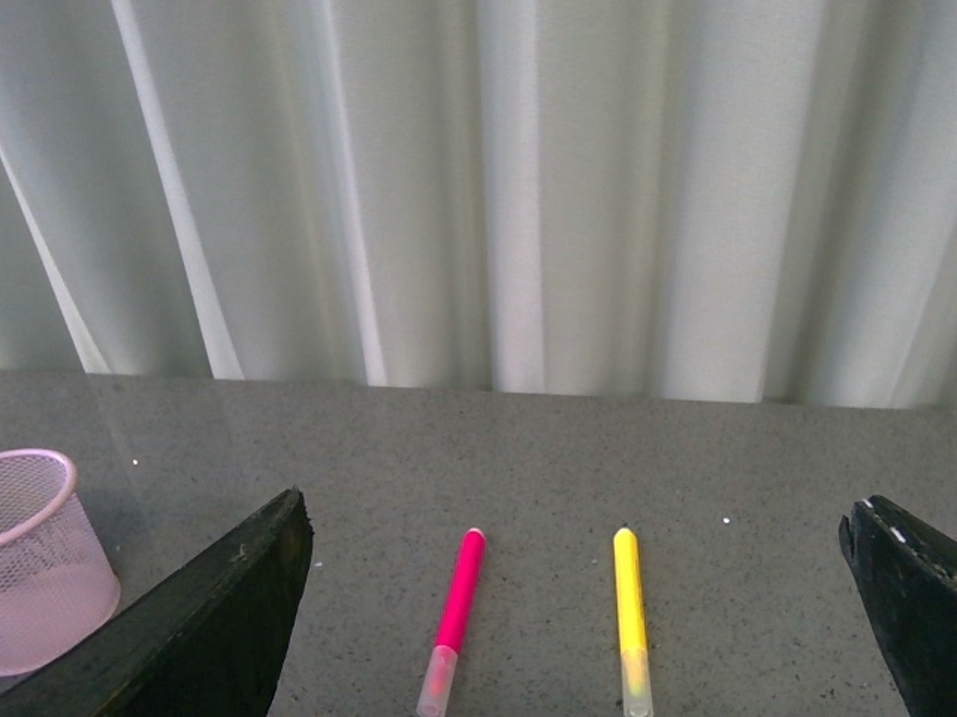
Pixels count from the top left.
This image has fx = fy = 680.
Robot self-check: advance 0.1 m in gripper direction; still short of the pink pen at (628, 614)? Yep.
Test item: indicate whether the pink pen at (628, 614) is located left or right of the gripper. Right.
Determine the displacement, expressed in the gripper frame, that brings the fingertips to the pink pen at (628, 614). 0.056 m right, 0.262 m down and 0.197 m forward.
